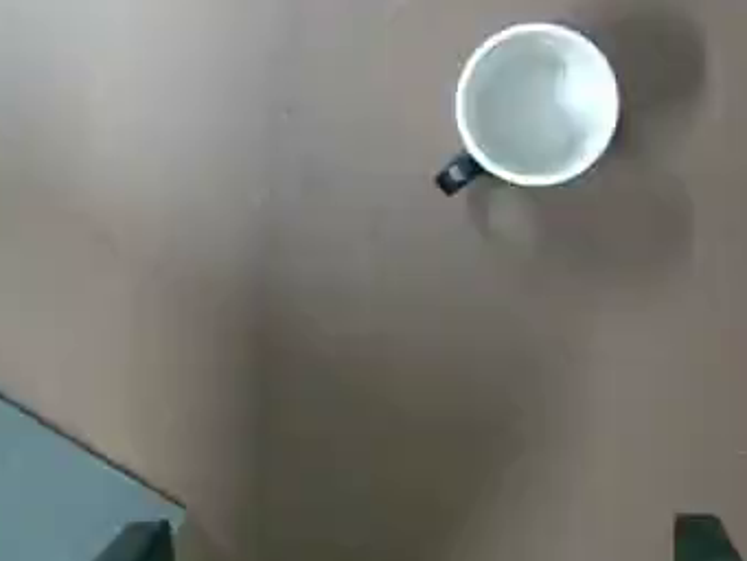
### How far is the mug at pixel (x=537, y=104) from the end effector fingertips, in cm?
about 44.8 centimetres

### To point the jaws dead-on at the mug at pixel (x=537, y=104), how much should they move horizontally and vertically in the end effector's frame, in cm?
4.7 centimetres right / 8.9 centimetres up

